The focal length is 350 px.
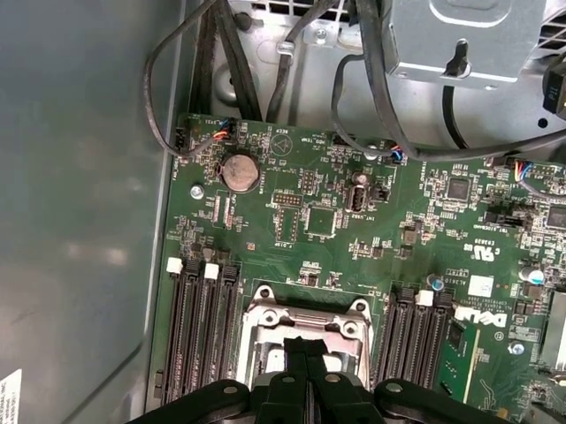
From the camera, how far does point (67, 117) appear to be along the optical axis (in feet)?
0.361

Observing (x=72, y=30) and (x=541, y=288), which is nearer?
(x=72, y=30)

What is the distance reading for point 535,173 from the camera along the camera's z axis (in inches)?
7.65

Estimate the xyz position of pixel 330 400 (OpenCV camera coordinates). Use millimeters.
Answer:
(13, 49, 93)

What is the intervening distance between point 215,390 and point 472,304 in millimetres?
163

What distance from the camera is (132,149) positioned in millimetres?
156

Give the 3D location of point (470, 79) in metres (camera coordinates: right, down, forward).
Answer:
(0.063, -0.046, 0.115)

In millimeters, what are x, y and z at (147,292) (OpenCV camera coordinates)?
(-77, 43, 197)

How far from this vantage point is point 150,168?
17.9 cm

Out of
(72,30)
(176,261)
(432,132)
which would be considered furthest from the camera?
(432,132)

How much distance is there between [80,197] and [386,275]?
0.519ft

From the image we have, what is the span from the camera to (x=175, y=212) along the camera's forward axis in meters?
0.203

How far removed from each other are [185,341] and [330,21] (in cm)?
20.4

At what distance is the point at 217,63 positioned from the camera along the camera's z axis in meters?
0.211

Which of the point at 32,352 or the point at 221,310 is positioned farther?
the point at 221,310

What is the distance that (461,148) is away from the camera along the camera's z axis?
0.653ft

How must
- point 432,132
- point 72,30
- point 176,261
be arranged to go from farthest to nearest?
1. point 432,132
2. point 176,261
3. point 72,30

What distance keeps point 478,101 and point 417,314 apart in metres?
0.130

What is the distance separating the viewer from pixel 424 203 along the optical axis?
19.7 cm

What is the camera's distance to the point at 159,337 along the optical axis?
20.7 cm

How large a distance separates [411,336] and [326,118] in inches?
5.37

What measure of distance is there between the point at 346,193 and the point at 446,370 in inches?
4.40

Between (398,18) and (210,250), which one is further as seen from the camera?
(210,250)
